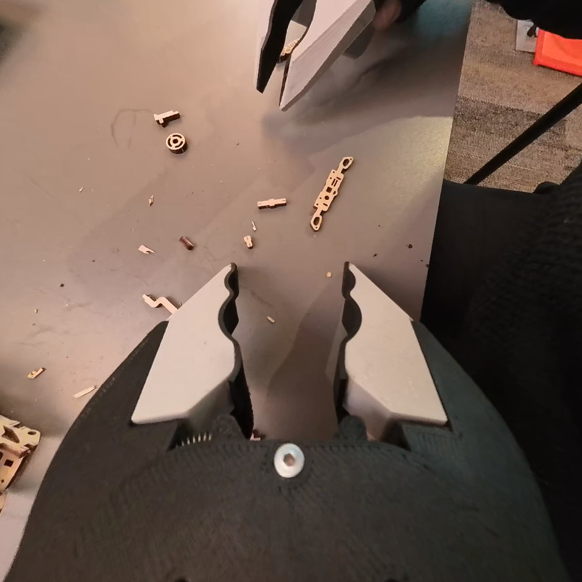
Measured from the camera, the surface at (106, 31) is 7 inches away.
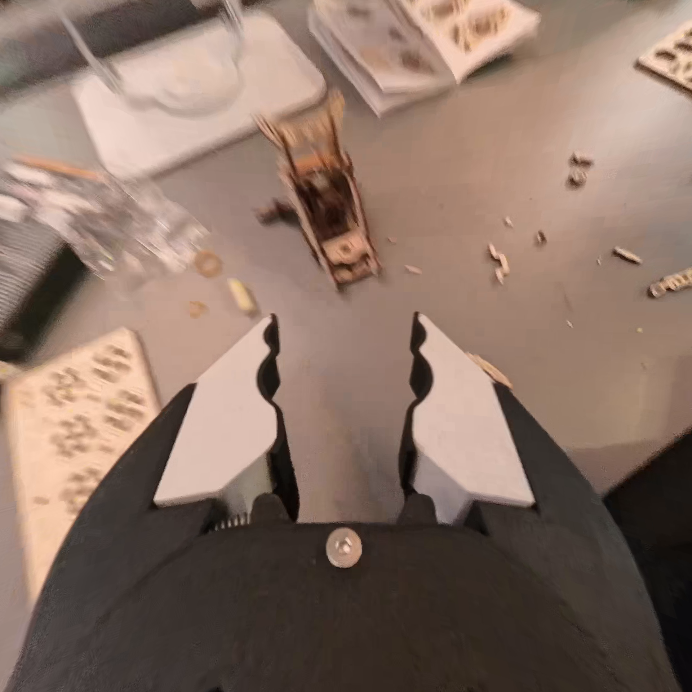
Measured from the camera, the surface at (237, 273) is 9 inches away.
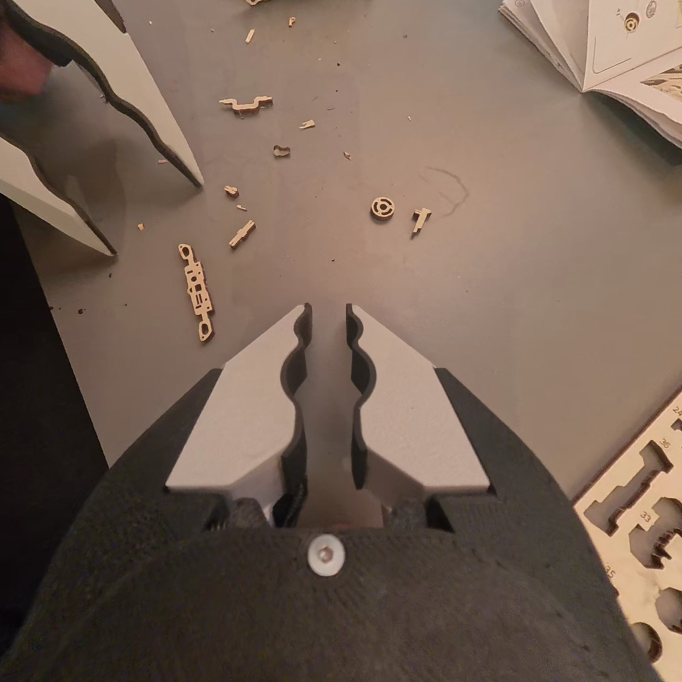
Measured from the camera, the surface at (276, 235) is 7 inches away.
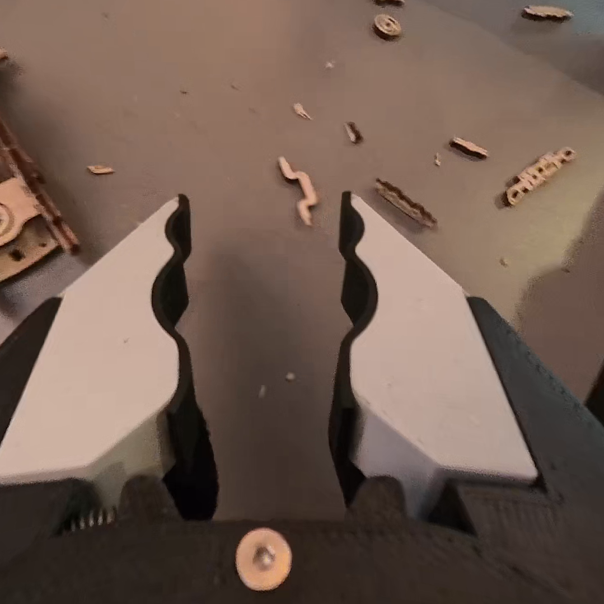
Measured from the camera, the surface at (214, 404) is 6 inches away.
